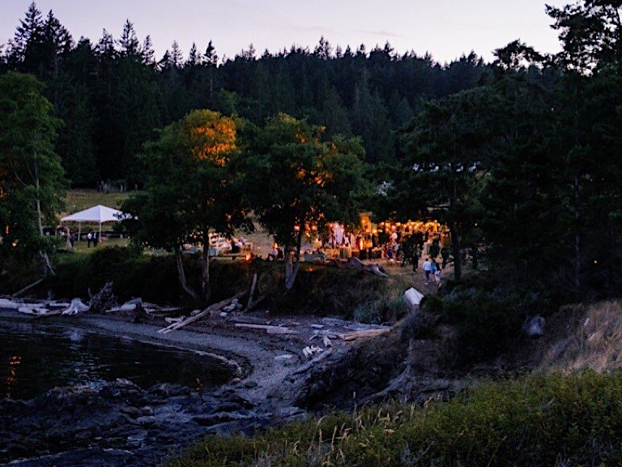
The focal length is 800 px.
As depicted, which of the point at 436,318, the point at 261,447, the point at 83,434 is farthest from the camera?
the point at 436,318

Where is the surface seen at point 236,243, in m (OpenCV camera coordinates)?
(-4.67, 0.60, 52.95)

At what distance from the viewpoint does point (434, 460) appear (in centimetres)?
919

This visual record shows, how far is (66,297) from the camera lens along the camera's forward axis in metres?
51.6

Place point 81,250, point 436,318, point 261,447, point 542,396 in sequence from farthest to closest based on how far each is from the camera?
point 81,250
point 436,318
point 261,447
point 542,396

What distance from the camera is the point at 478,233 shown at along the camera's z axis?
115ft

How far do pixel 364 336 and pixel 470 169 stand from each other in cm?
886

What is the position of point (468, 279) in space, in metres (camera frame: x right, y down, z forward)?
(6.16, 1.79, 30.85)

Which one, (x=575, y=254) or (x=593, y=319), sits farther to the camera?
(x=575, y=254)

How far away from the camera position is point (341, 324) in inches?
1484

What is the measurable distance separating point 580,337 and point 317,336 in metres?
14.3

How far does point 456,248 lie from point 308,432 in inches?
941

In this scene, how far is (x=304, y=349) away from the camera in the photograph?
33584mm

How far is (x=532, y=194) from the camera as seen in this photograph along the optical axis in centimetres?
2891

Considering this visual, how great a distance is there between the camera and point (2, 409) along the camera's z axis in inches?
913

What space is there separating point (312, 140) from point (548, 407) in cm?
3483

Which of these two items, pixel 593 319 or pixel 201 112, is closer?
pixel 593 319

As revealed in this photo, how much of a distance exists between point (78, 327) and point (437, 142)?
70.6 feet

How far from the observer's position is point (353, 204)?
4196 centimetres

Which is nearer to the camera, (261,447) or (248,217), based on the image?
(261,447)

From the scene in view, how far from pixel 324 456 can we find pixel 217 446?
16.9 ft

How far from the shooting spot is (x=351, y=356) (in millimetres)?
25981

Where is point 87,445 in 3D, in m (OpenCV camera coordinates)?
(-5.29, 5.05, 20.48)
